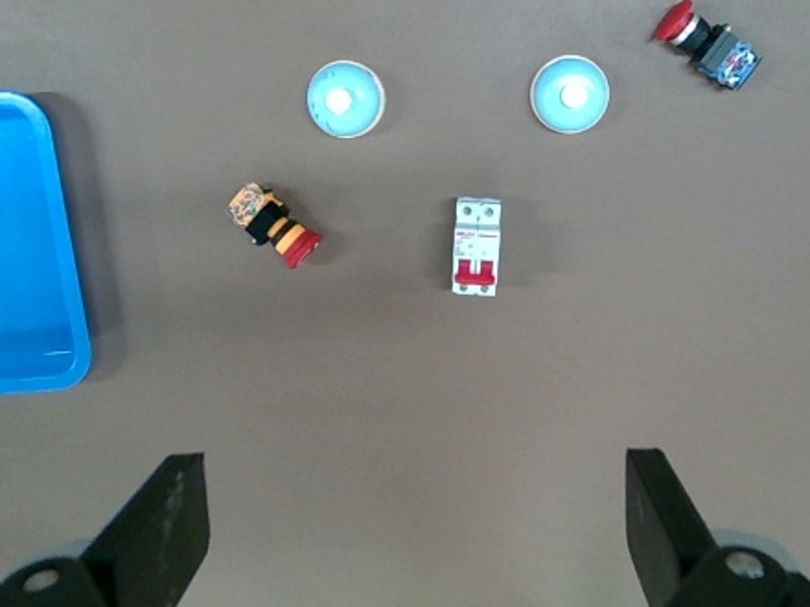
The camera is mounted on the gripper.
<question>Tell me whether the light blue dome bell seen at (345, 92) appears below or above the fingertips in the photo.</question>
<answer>above</answer>
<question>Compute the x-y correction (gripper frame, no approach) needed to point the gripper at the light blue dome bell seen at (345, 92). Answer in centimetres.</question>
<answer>7.8 centimetres left, 10.1 centimetres up</answer>
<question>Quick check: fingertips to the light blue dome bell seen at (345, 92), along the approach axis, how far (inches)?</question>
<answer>16.3 inches</answer>
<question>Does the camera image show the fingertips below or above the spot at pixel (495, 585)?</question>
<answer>above</answer>
